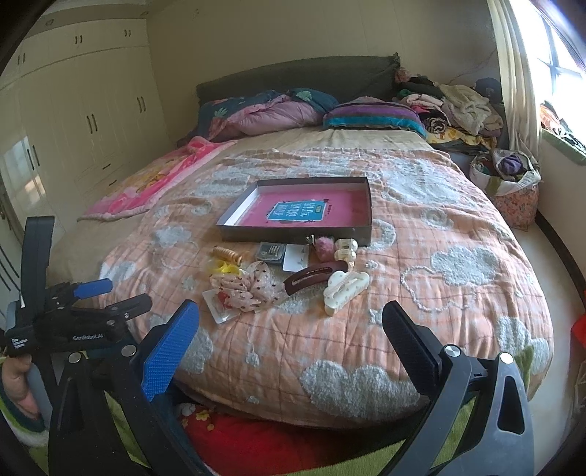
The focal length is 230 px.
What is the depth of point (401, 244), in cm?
36.4
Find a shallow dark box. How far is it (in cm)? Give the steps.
Pixel: (318, 187)
Edge pixels: (229, 206), (371, 211)
Span in pixels = √((371 − 229)² + (211 − 206)²) = 142 px
True span ≈ 31.9 cm
Depth = focal length × true span ÷ span in pixels = 230 × 31.9 ÷ 142 = 51.7 cm
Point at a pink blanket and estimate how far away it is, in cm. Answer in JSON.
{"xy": [141, 190], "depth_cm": 87.2}
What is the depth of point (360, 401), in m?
0.214
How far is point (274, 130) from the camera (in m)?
1.410
